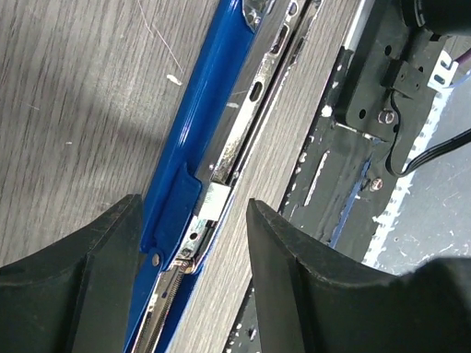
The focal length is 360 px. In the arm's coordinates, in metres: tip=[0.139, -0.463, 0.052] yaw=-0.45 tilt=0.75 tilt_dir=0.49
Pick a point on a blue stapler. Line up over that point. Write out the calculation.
Blue stapler: pixel (266, 12)
Where the gripper would land: (172, 187)
Error right in the picture ≈ 0.040 m
Error up in the picture ≈ 0.076 m
Picture right, in the arm's axes = (cos(yaw), sin(yaw)) = (cos(-0.45), sin(-0.45)) = (0.900, -0.435)
Picture up, in the arm's axes = (-sin(yaw), cos(yaw)) = (0.435, 0.900)
Move = error right × picture right + error up × picture up = 0.040 × (0.900, -0.435) + 0.076 × (0.435, 0.900) = (0.069, 0.051) m
New position = tip + move = (0.139, -0.463) + (0.069, 0.051) = (0.208, -0.412) m
Distance to move = √(0.069² + 0.051²) = 0.086 m
Lined up to begin with (within 0.02 m)? 0.086 ≥ 0.02, so no
